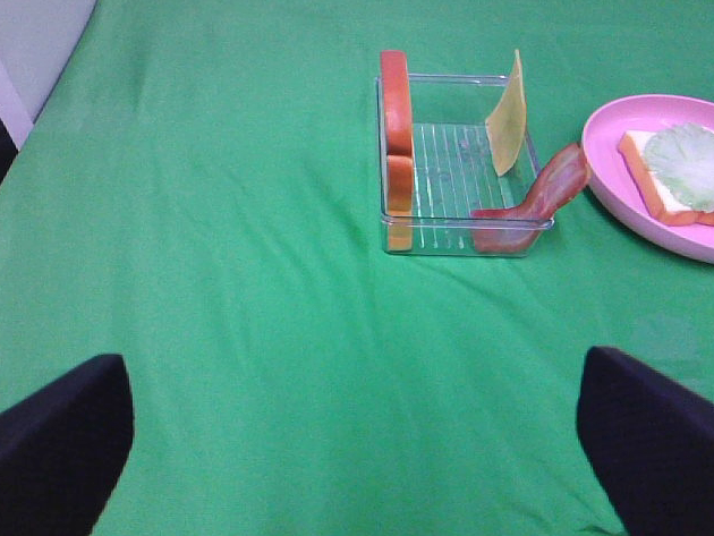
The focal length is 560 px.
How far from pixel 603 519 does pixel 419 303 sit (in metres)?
0.179

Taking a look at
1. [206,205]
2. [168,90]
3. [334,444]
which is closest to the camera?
[334,444]

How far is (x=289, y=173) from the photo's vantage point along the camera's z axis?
1.675ft

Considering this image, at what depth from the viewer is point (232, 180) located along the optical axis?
0.502 meters

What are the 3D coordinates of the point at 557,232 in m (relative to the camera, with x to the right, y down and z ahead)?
(0.171, -0.030, 0.481)

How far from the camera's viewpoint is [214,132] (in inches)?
21.33

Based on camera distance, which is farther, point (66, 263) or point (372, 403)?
point (66, 263)

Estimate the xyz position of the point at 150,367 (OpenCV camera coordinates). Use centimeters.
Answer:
(-14.1, 6.8, 38.6)

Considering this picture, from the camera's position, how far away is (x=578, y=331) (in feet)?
1.381

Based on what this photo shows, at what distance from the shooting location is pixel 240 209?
1.579ft

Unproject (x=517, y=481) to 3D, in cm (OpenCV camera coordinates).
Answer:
(9.8, 13.0, 35.2)

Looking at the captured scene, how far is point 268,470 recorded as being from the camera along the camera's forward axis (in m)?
0.349

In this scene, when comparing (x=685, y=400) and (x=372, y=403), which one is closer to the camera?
(x=685, y=400)

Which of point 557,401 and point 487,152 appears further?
point 487,152

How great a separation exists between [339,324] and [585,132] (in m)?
0.298

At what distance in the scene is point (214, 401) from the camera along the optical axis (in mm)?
374

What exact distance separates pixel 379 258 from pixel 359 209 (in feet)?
0.189

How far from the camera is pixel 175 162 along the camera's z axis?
1.684 feet

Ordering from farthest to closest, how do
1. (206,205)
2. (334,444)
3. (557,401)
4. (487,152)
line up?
(487,152) → (206,205) → (557,401) → (334,444)

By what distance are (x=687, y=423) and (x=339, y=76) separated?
575 mm

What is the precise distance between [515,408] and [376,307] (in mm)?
119

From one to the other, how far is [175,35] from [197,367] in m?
0.437

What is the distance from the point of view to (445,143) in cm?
54.7
